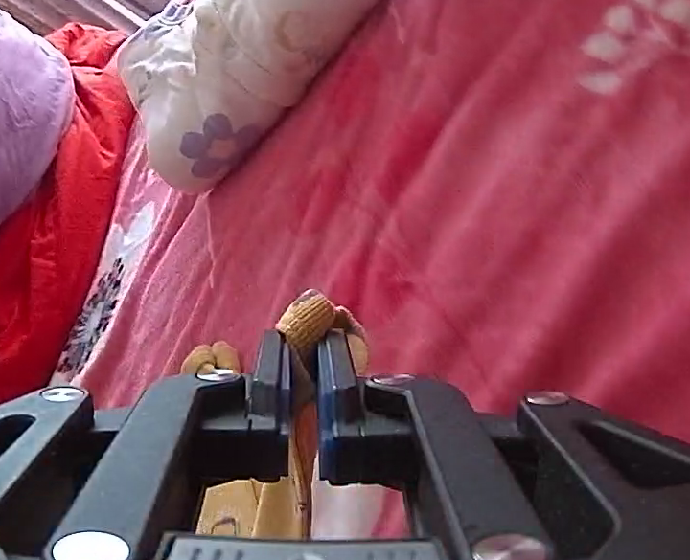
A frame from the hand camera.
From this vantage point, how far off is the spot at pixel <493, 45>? 31.1 cm
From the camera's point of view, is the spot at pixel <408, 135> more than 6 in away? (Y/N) Y
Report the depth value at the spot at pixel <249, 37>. 42.2 cm
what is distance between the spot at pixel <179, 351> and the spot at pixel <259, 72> 18.1 cm
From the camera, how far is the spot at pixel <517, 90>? 28.9 cm
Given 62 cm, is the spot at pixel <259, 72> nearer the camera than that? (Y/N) Y
